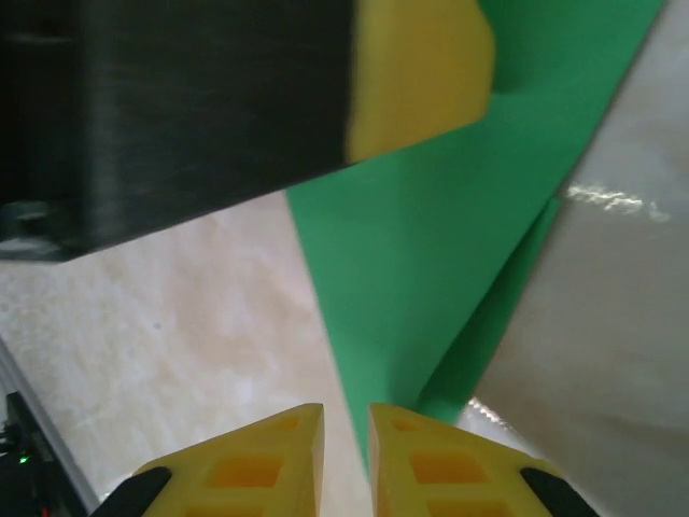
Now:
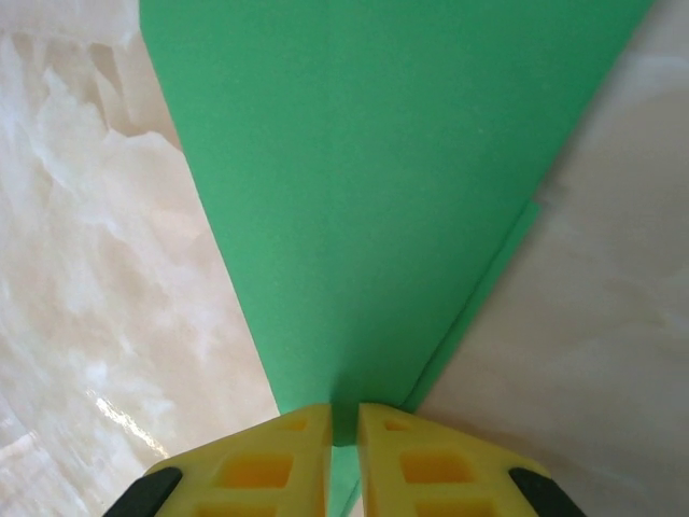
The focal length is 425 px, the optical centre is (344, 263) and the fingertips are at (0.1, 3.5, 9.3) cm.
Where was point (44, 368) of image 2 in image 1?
[199, 388]
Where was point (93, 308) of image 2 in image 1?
[243, 329]
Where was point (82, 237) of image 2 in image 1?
[238, 267]
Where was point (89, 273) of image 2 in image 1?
[242, 298]
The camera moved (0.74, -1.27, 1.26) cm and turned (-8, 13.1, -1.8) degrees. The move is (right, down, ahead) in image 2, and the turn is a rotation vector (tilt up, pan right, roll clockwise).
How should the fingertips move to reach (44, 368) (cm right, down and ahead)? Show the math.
Match in image 1: (199, 388)
Lens distortion: small
Without the rotation = (199, 388) rotated by (8, -13.1, 1.8) degrees = (83, 329)
Disparity in x = 83 - 44 = 39 px
Pixels from centre = 83 - 344 = -261 px
Depth = (focal length × move right - pixels from centre × move ahead) / disparity = (425 × 0.74 - (-261) × 1.26) / 39 = (314.5 - (-328.86)) / 39 = 643.36 / 39 = 16.5 cm
Right of the camera ≈ -11.8 cm
Down from the camera ≈ 4.2 cm
From the fingertips = (right, down, depth) - fingertips = (-11.8, 4.2, 16.5) - (0.1, 3.5, 9.3) = (-11.9, 0.7, 7.2) cm
Between the fingers? no
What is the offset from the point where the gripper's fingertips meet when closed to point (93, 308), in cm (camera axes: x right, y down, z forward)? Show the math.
Match in image 1: (243, 329)
Lens distortion: small
Without the rotation = (243, 329) rotated by (8, -13.1, 1.8) degrees = (133, 267)
Disparity in y = 267 - 308 = -41 px
Pixels from centre = 267 - 263 = 4 px
Depth = (focal length × move down - pixels from centre × move ahead) / disparity = (425 × (-1.27) - 4 × 1.26) / (-41) = (-539.75 - 5.04) / (-41) = -544.79 / (-41) = 13.3 cm
Right of the camera = (x - centre x) × depth / focal length = (93 - 344) × 13.3 / 425 = -7.9 cm
Down from the camera = (y - centre y) × depth / focal length = (308 - 263) × 13.3 / 425 = 1.4 cm
From the fingertips = (right, down, depth) - fingertips = (-7.9, 1.4, 13.3) - (0.1, 3.5, 9.3) = (-8.0, -2.1, 4.0) cm
Between the fingers? no
